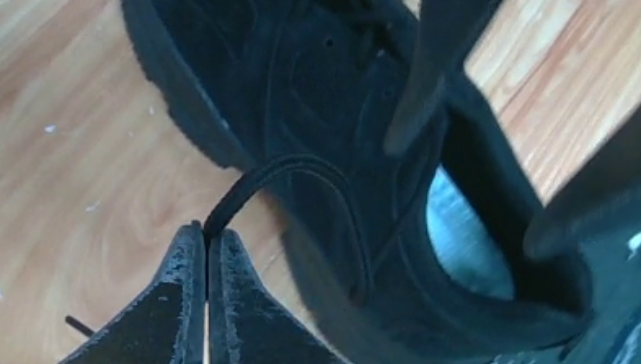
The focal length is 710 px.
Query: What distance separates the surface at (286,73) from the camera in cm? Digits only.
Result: 27.8
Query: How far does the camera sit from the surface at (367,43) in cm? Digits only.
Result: 27.0
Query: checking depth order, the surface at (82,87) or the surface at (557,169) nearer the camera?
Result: surface at (82,87)
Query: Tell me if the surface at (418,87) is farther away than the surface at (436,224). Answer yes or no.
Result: no
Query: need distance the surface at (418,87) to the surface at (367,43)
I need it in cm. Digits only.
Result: 10.0
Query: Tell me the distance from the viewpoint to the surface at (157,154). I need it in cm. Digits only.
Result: 32.4
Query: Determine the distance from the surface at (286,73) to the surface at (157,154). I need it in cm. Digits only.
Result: 8.3
